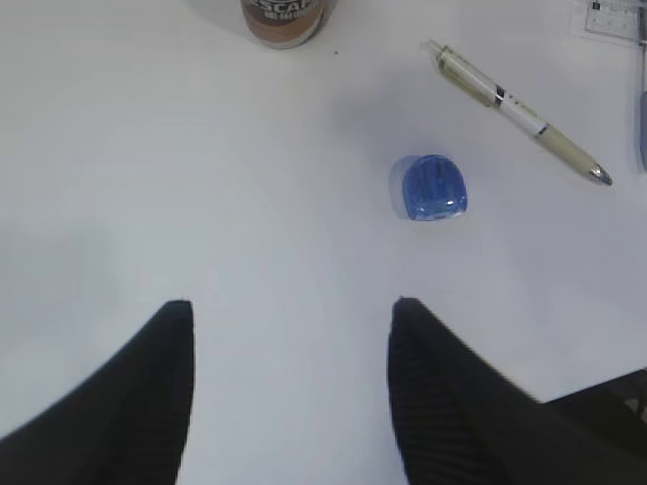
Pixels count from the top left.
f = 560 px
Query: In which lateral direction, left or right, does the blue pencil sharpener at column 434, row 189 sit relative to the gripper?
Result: Right.
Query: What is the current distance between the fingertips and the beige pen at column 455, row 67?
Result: Approx. 11.9 inches.
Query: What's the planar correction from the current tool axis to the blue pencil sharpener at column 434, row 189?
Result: Right by 3.6 inches, down by 2.1 inches.
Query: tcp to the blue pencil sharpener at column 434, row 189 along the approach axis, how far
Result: Approx. 9.0 inches.
